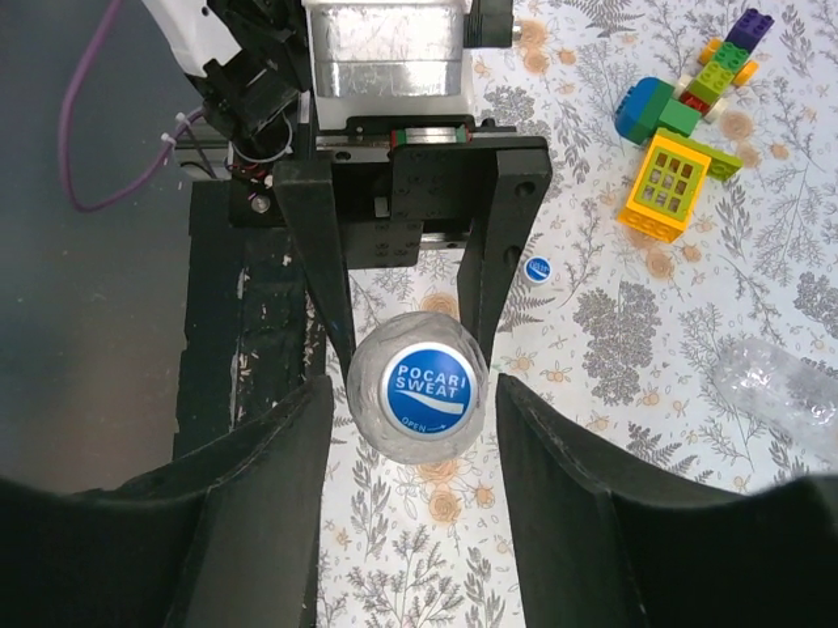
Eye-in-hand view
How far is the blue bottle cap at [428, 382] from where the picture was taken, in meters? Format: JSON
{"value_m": 0.148}
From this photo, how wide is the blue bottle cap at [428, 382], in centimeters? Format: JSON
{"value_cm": 2.8}
